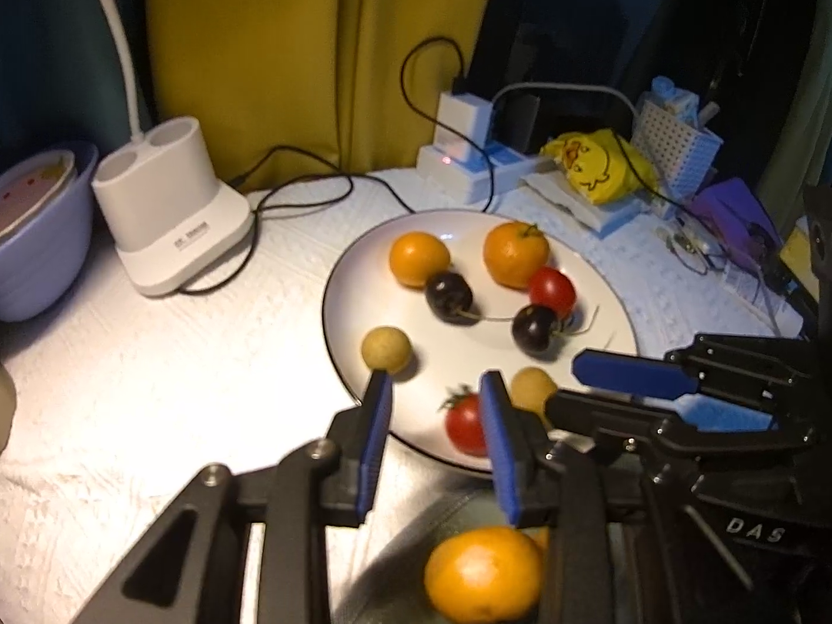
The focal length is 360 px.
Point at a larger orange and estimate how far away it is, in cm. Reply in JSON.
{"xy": [515, 248], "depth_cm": 21.4}
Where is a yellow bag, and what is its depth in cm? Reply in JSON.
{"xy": [594, 163], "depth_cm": 30.0}
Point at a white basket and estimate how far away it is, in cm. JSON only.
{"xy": [682, 152], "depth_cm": 33.9}
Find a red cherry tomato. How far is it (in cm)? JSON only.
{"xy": [548, 287], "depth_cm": 20.1}
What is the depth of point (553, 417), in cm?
13.3
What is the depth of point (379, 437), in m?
0.092
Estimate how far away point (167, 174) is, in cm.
18.2
